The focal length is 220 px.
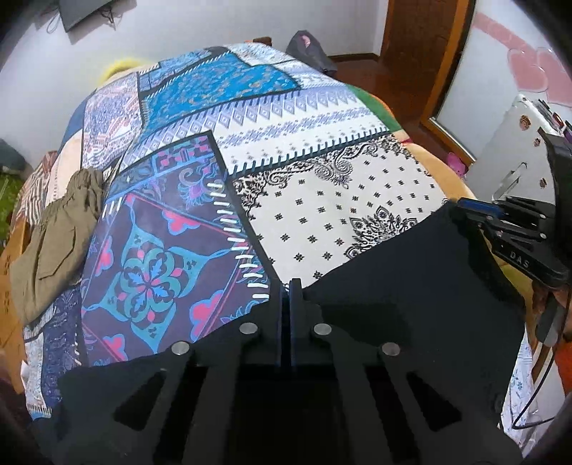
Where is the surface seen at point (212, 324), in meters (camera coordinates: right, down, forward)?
(-0.051, 0.064, 0.135)

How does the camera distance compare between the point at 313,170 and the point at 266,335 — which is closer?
the point at 266,335

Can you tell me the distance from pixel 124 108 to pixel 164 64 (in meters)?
0.194

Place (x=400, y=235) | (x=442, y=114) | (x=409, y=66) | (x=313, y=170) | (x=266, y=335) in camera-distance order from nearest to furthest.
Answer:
(x=266, y=335) → (x=400, y=235) → (x=313, y=170) → (x=442, y=114) → (x=409, y=66)

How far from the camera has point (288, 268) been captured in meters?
0.165

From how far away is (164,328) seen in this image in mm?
133

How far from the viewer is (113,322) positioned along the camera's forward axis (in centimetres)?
13.5

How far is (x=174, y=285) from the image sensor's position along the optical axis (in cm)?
15.7

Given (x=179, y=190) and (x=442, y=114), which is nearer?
(x=179, y=190)

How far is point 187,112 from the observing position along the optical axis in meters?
0.238

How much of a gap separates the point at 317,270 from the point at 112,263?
0.190 metres

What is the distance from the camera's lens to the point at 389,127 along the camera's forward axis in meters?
0.278

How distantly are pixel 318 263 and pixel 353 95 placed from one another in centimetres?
27.5

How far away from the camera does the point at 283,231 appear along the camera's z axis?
0.186 m

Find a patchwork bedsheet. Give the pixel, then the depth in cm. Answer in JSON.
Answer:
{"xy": [321, 143], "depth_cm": 24.1}

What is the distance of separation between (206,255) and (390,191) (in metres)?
0.196

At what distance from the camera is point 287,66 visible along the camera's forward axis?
1.005 feet

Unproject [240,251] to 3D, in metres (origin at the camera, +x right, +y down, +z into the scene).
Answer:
(-0.038, 0.017, 0.175)
